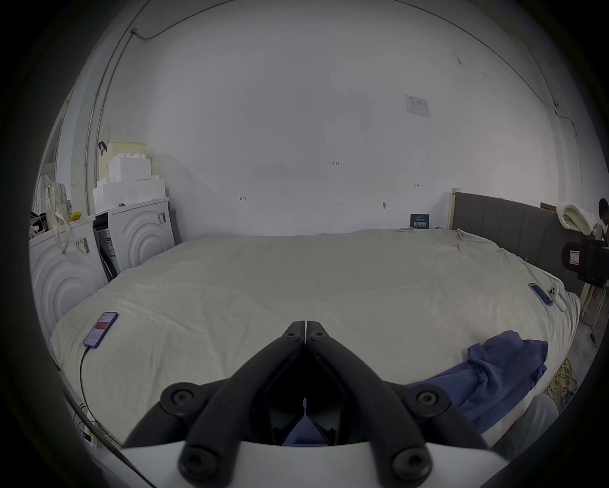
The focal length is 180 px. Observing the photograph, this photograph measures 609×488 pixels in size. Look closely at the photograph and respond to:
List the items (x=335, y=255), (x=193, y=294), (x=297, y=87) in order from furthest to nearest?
(x=297, y=87), (x=335, y=255), (x=193, y=294)

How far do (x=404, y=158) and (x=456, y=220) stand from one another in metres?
0.603

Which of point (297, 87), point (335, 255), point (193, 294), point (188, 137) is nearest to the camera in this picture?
point (193, 294)

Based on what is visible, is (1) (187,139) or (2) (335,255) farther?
(1) (187,139)

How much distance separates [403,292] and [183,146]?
1.651 metres

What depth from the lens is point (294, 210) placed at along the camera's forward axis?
1197 millimetres

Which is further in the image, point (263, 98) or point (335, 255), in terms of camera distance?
point (263, 98)

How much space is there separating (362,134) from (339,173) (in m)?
0.325

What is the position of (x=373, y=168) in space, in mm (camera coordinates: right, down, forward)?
(463, -512, 1091)

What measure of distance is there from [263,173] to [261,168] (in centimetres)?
4.1

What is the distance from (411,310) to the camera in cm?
39.1

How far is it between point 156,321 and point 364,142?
1383 mm

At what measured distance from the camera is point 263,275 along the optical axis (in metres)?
0.616

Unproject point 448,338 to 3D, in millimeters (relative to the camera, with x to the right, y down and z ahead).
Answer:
(321, 209, 280)

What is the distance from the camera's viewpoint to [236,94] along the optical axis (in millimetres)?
939

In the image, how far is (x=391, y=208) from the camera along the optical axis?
1.165 meters

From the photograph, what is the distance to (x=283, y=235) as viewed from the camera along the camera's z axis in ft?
4.102

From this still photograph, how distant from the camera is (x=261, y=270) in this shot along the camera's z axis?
656mm

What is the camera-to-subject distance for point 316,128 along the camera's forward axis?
1025mm

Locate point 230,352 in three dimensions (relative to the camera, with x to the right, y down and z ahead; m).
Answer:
(-0.151, 0.216, 0.301)

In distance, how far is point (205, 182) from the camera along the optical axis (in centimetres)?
115.1

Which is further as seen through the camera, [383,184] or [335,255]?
[383,184]

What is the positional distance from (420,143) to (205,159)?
158.1cm
